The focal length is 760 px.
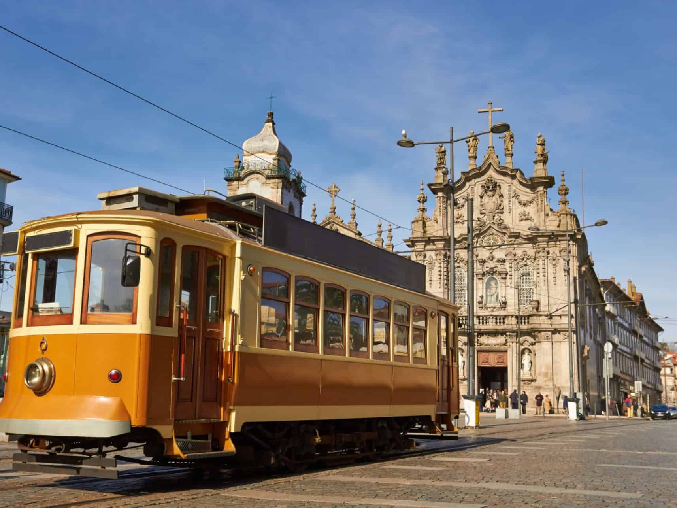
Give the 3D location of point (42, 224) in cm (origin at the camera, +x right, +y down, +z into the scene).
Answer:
(-367, -36, 941)

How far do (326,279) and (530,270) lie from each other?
40.1 meters

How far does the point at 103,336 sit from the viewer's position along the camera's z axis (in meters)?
8.62

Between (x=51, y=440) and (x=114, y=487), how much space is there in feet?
3.31

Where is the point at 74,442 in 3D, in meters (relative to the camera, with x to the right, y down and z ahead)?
(-3.07, 2.20, 8.82)

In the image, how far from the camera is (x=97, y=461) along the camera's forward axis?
8155mm

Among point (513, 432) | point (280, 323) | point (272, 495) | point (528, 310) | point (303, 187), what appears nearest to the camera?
point (272, 495)

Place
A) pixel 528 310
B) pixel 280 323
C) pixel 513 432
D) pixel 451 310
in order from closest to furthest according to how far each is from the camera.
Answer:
pixel 280 323 < pixel 451 310 < pixel 513 432 < pixel 528 310

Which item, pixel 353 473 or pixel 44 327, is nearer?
pixel 44 327

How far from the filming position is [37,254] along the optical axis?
9.41 m

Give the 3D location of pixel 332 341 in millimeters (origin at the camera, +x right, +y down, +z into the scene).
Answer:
(-97, 1332, 11617)

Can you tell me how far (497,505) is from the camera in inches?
312

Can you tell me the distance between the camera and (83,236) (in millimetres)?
9025

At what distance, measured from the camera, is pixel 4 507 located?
736 centimetres

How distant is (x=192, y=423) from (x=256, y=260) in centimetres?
231

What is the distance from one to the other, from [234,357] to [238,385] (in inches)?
14.3

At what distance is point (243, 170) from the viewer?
57.3 metres

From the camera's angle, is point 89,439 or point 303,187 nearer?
point 89,439

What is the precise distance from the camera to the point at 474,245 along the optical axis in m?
51.6

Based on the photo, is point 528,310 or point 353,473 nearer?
point 353,473

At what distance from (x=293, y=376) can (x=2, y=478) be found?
161 inches

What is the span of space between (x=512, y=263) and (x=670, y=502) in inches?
1675

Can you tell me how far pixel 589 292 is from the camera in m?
56.4
